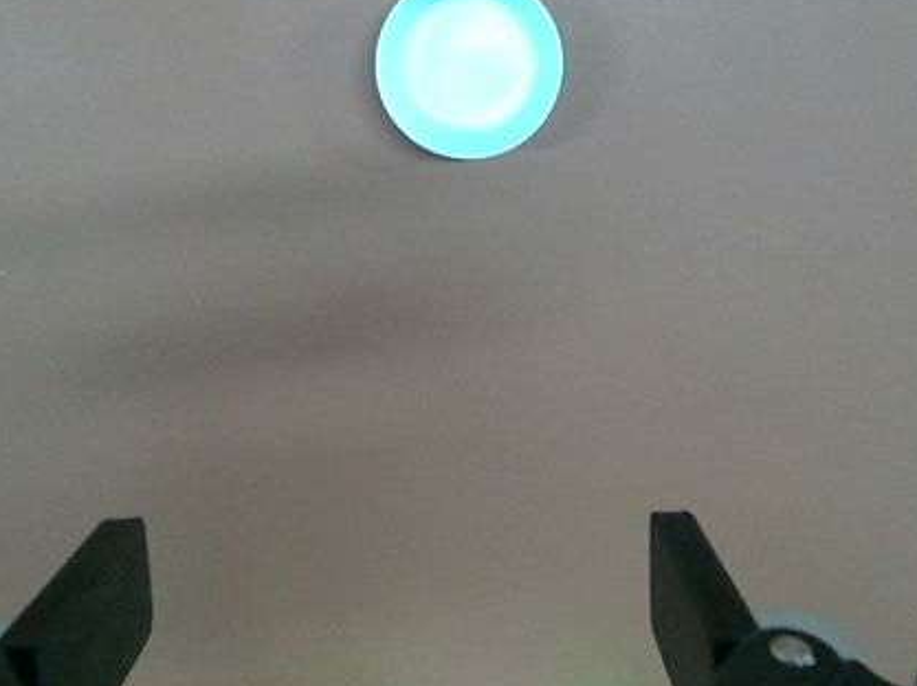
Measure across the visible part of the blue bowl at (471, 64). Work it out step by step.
Physical size: about 12.5 cm
Opposite edges: (374, 64), (564, 64)
Apparent size = 564 - 374 = 190 px
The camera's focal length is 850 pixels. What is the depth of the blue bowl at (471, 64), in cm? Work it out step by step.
Distance = focal length * physical size / apparent size = 850 * 12.5 / 190 = 55.9 cm
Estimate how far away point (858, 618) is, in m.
0.67
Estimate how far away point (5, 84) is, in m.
0.60
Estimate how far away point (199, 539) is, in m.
0.66
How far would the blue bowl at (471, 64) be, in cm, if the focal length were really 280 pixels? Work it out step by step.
Distance = focal length * physical size / apparent size = 280 * 12.5 / 190 = 18.4 cm
